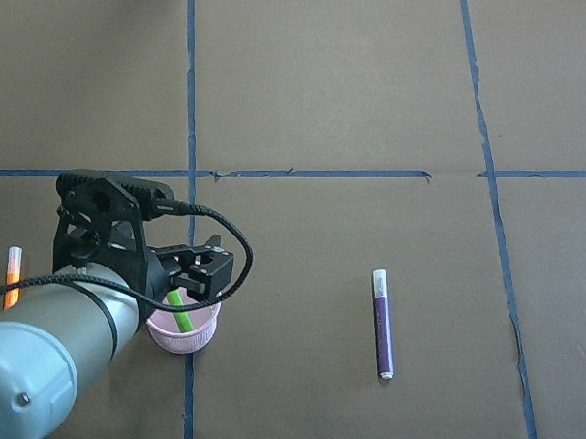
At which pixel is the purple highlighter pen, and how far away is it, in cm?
(380, 282), 84.2 cm
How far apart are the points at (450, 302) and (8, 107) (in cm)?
63.9
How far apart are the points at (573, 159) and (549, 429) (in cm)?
36.4
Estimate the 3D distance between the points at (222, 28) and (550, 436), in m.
0.686
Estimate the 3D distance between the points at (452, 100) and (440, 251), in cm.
22.9
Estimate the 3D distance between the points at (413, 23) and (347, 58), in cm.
11.5
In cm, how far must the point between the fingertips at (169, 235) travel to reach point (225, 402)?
23.4
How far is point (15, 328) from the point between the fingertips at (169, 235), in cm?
28.9
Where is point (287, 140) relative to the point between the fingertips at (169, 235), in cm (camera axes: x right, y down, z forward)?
14.6, -13.6, 25.0
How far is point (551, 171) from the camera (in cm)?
90.0
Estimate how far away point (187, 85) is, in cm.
94.4
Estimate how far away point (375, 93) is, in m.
0.943
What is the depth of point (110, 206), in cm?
48.8
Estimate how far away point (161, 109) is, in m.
0.930
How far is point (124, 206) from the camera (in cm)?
48.3
